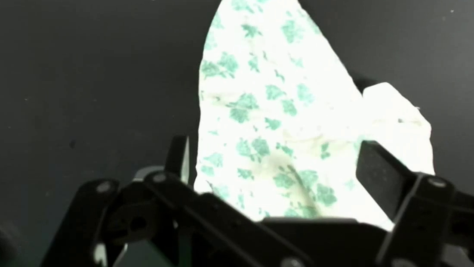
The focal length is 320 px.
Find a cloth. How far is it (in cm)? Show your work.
Position in the image: (289, 117)
Edge pixels: (199, 97), (419, 111)
Size in the image = sqrt((419 - 199)^2 + (111 - 97)^2) = 220 px
Physical size: about 13.8 cm
Depth = focal length * physical size / size in the image = 320 * 13.8 / 220 = 20.1 cm
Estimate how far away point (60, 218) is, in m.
0.327
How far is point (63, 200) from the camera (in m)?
0.314
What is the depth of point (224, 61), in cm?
20.6
